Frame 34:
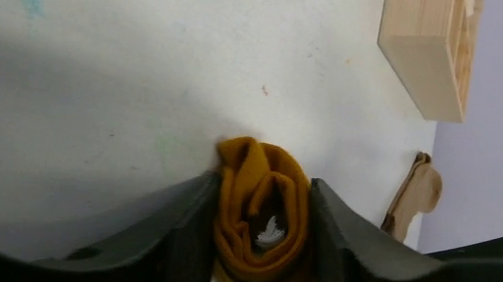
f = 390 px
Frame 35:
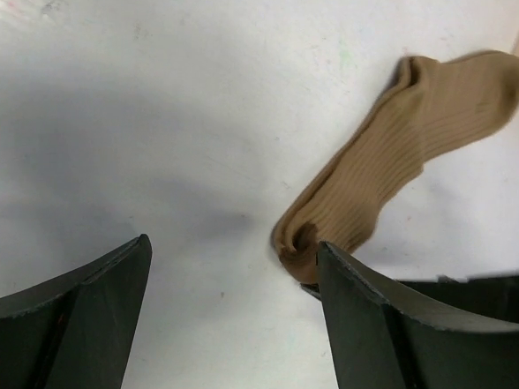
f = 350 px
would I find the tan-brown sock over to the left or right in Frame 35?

right

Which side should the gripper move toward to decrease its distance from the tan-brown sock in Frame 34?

right

